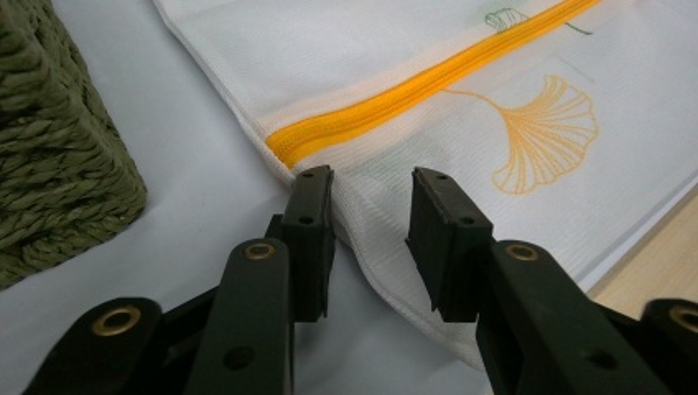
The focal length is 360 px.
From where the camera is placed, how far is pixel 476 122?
0.481 feet

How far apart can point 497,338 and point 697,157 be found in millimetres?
169

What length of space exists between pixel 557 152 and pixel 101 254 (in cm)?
16.6

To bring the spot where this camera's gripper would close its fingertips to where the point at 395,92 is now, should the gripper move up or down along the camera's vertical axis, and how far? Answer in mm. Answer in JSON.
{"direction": "up", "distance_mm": 50}

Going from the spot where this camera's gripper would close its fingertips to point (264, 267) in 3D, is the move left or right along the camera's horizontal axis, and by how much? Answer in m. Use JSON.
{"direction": "left", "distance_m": 0.026}

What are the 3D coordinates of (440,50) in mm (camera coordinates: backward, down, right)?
(-166, -69, 43)

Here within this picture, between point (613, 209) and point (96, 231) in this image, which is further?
point (613, 209)

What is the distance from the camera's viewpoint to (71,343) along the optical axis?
2.07 inches

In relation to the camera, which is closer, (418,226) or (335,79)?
(418,226)

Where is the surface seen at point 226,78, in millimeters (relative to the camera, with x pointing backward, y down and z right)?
(-126, -42, -43)

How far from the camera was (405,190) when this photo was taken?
0.118 m

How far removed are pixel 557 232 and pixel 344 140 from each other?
3.20 inches

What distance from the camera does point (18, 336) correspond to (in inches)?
3.48

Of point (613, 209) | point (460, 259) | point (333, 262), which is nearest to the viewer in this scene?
point (460, 259)

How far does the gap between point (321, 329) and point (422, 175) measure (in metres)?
0.051

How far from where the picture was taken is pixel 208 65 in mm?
132

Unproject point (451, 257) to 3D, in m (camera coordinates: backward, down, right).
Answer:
(-0.077, 0.013, 0.022)

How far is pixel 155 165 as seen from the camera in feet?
0.373

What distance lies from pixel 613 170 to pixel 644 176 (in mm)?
15

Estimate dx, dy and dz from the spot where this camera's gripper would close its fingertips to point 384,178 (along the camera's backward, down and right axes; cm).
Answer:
(-0.6, -1.4, 0.2)

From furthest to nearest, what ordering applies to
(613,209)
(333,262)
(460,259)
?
(613,209)
(333,262)
(460,259)

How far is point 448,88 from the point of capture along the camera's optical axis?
6.07 inches

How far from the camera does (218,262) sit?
10.4cm

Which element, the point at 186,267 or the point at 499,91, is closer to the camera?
the point at 186,267

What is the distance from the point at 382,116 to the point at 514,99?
0.068 metres

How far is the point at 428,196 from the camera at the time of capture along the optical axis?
0.291 ft

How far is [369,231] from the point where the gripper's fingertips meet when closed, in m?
0.009
